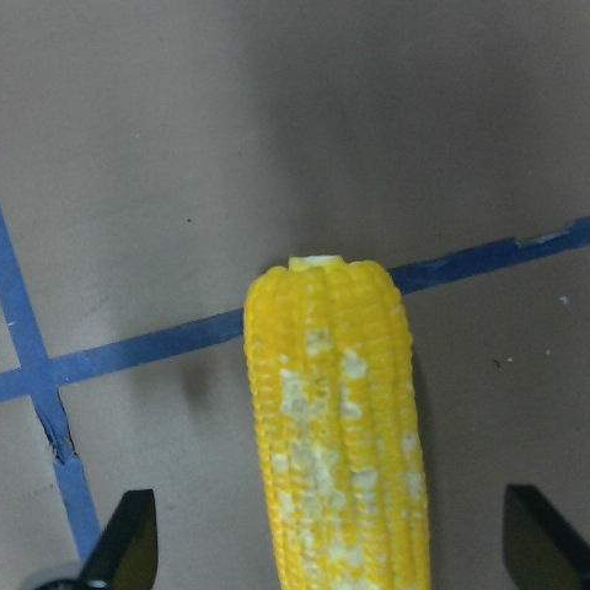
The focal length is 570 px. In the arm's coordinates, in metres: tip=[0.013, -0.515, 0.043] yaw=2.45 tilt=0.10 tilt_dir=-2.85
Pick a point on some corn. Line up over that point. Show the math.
Corn: at (332, 417)
Where the gripper would land: (325, 501)
Gap right in the image ≈ 0.002 m
Gap up in the image ≈ 0.025 m
Image right, in the arm's axes = (cos(yaw), sin(yaw)) = (cos(2.45), sin(2.45)) = (-0.770, 0.638)
Image up, in the arm's axes = (-sin(yaw), cos(yaw)) = (-0.638, -0.770)
Move = gap right × image right + gap up × image up = 0.002 × (-0.770, 0.638) + 0.025 × (-0.638, -0.770) = (-0.017, -0.018) m
Goal = tip + move = (0.013, -0.515) + (-0.017, -0.018) = (-0.004, -0.533) m
Length of the move = √((-0.017)² + (-0.018)²) = 0.025 m
Lined up before the move (within 0.02 m)? 0.025 ≥ 0.02, so no
